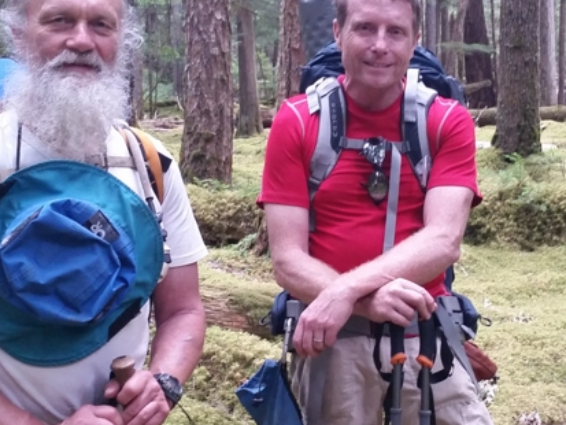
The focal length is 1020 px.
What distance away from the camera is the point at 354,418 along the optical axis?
319 centimetres

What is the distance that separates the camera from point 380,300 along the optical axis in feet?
9.60

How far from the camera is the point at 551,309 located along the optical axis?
7.77 m

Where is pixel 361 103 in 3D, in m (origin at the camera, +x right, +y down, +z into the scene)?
(0.25, -0.35, 3.24)

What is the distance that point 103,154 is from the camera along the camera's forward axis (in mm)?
2439

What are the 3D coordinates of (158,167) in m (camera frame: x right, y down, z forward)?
(-0.31, -0.11, 2.55)

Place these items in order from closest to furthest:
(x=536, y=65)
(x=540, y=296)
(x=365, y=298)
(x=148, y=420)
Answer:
(x=148, y=420), (x=365, y=298), (x=540, y=296), (x=536, y=65)

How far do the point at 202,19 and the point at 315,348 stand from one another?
867cm

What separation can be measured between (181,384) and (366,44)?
1.24 metres

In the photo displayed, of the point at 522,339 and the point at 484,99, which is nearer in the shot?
the point at 522,339

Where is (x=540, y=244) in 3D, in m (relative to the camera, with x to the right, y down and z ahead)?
(2.53, 0.32, 9.95)

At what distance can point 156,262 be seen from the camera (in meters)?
2.38

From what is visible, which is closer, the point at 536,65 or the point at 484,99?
the point at 536,65

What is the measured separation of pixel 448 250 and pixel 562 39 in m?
27.3

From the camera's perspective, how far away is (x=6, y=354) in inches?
89.7

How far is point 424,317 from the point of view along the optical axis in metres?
2.98

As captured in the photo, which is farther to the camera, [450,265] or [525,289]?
[525,289]

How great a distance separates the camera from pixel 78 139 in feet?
7.68

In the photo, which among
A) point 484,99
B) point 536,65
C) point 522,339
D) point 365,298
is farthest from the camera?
point 484,99

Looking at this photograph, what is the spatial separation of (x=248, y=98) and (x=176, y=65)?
11.2 metres

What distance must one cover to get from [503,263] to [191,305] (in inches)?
287

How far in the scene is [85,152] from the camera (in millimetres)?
2381

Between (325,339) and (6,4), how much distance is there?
1.28m
